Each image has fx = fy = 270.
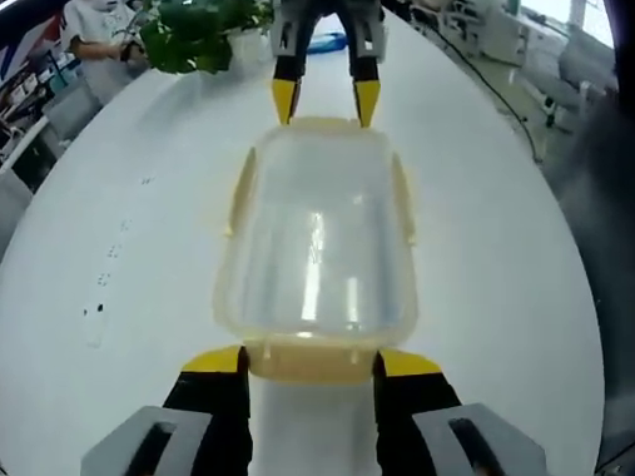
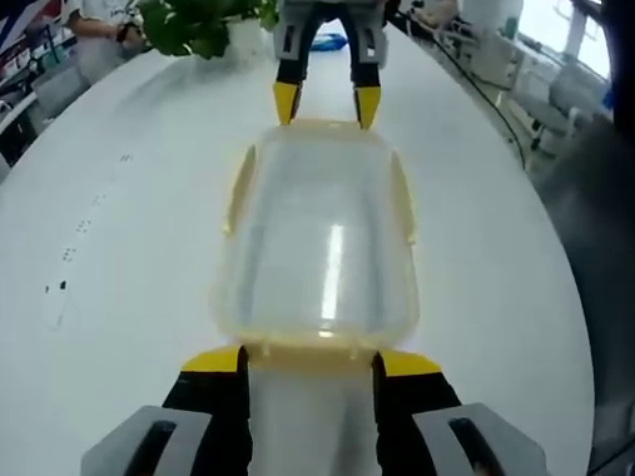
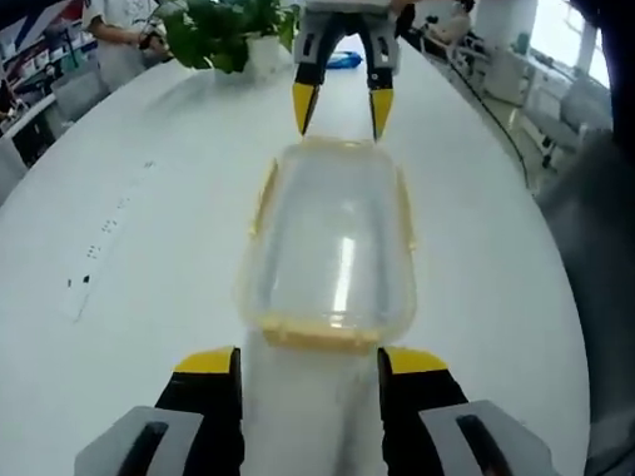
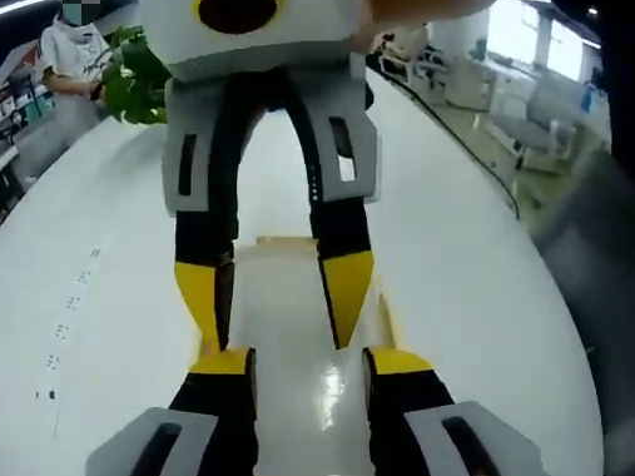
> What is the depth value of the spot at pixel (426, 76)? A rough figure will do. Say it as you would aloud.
two hundred eighty-nine centimetres
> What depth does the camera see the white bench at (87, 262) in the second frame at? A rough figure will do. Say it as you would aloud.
twenty-one centimetres
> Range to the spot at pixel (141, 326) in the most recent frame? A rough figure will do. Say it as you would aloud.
twenty-one centimetres
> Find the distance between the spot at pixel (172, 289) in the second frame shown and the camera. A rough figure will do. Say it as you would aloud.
twenty centimetres
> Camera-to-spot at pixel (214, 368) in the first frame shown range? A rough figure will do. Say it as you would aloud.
nine centimetres
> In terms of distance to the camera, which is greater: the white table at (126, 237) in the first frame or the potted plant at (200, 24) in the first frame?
the potted plant
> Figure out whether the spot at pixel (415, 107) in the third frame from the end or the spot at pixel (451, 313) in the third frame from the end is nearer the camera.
the spot at pixel (451, 313) in the third frame from the end
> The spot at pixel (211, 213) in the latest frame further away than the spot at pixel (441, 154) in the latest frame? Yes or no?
no
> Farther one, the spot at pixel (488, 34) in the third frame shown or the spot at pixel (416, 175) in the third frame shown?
the spot at pixel (488, 34) in the third frame shown
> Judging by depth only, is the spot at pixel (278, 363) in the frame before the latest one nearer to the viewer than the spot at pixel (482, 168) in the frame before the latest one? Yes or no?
yes
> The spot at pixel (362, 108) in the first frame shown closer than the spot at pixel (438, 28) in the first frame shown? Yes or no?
yes
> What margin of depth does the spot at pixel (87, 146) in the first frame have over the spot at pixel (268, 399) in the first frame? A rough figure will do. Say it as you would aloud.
thirty-two centimetres
